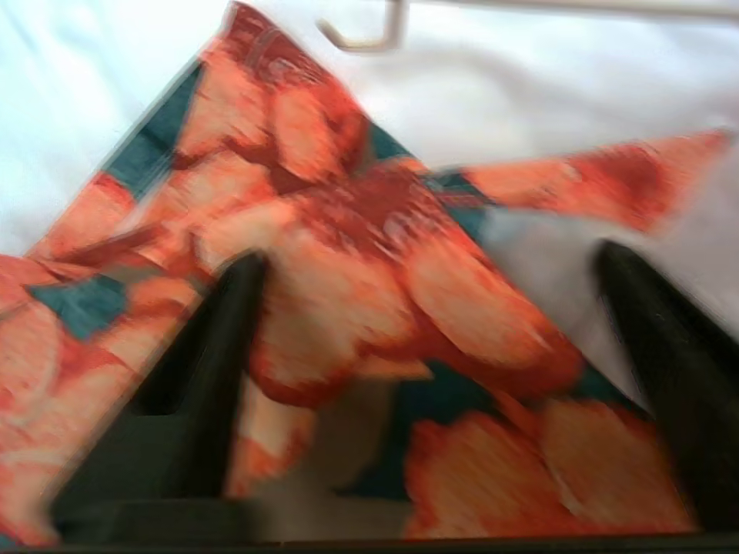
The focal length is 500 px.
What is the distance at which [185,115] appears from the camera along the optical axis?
0.18 m

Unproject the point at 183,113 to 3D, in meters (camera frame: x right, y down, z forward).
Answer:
(-0.066, -0.058, 0.179)

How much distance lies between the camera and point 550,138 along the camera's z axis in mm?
168

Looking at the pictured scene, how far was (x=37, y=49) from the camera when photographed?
0.19 m

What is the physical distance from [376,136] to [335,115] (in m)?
0.02

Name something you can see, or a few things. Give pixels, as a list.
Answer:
- shirt (370, 254)

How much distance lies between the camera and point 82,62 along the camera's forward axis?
0.19 m

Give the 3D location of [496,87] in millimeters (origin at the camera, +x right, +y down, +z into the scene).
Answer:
(44, -65, 171)

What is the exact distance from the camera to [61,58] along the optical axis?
0.19m

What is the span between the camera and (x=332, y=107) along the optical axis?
0.564ft

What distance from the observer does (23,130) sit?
0.606 ft

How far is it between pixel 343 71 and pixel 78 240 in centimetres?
11.1

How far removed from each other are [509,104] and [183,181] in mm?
116

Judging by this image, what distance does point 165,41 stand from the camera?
0.595 ft

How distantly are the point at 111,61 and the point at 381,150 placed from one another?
0.344 ft
